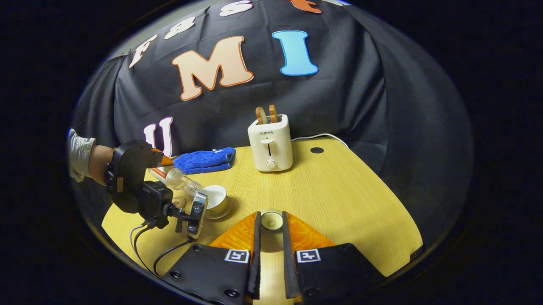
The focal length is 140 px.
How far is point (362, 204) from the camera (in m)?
0.253
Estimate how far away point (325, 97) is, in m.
0.533
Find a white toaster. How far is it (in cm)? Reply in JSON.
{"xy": [268, 134], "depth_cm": 39.0}
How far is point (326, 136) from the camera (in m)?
0.651
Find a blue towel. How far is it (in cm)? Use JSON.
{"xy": [204, 161], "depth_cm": 54.3}
